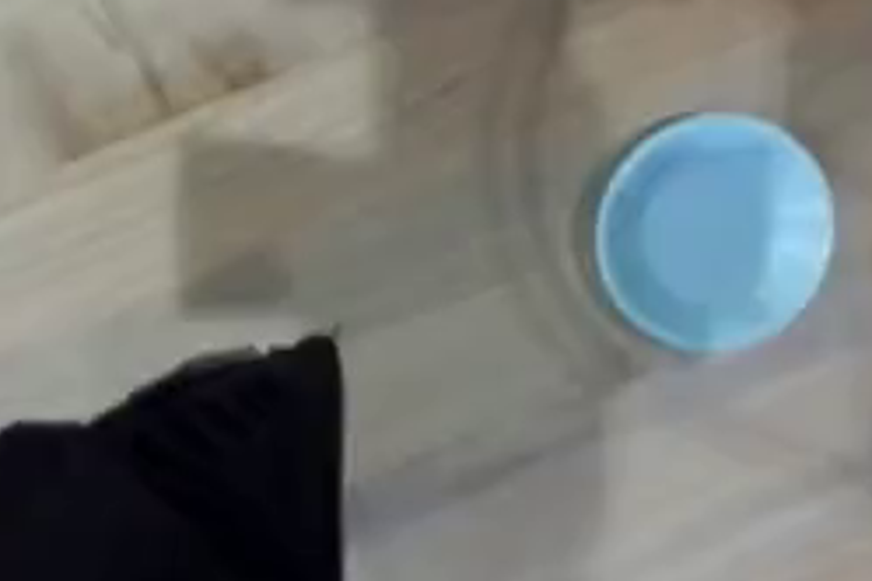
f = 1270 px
Find the distance between the light-blue plate and the camera. Report lengths in cm. No need to be exact.
Approx. 42 cm.
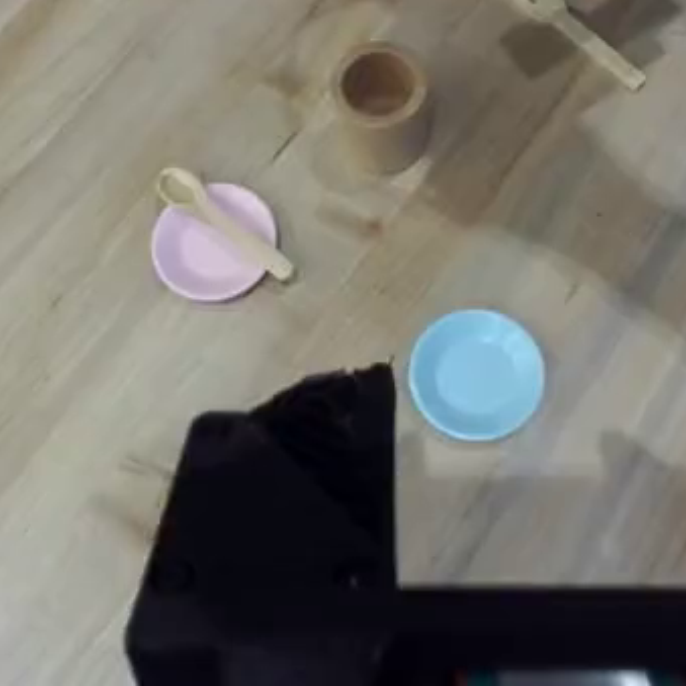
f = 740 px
Find the distance between the blue plate and the camera. Report lengths in cm. No need to be exact.
Approx. 44 cm.
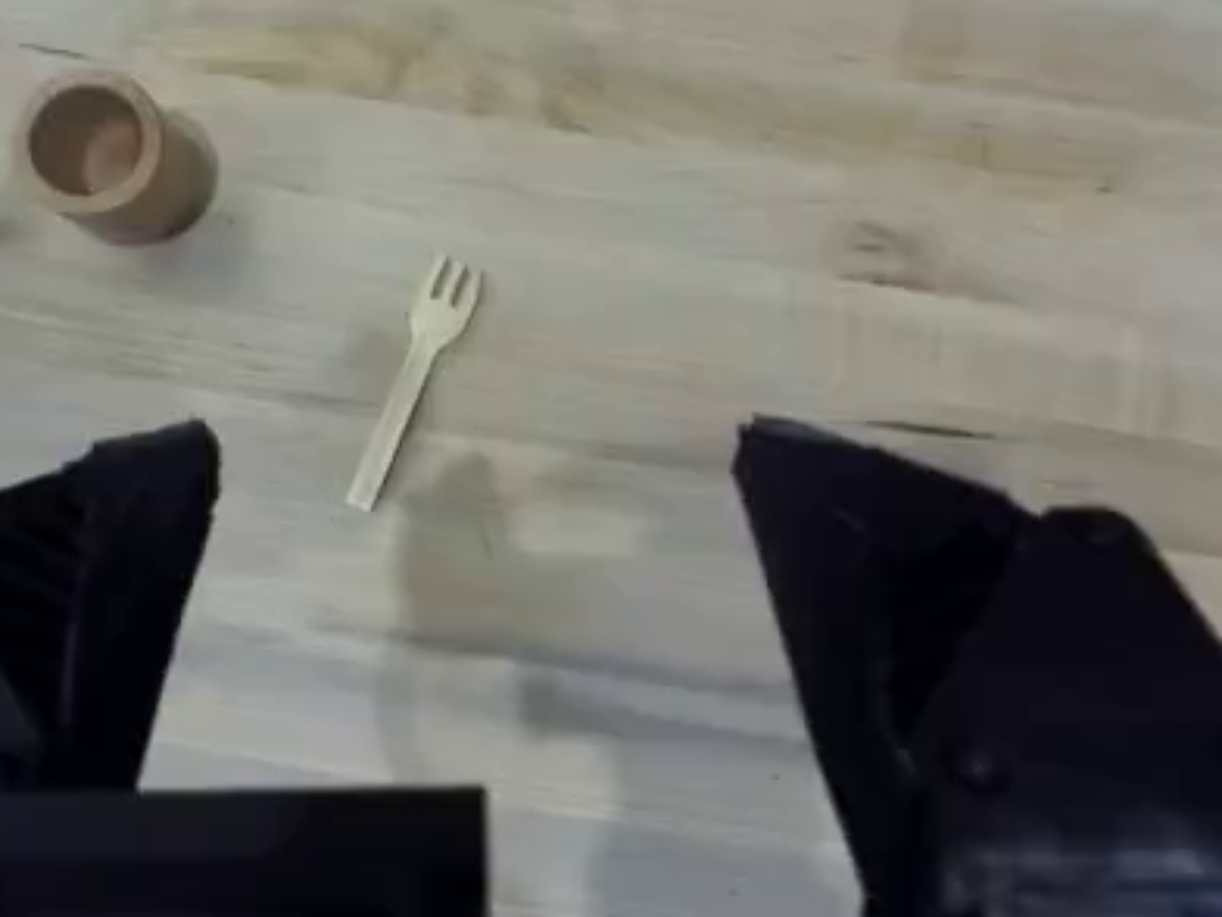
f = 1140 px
Find the distance between the tan container and the camera. Report lengths in cm. No need to be exact.
Approx. 47 cm.
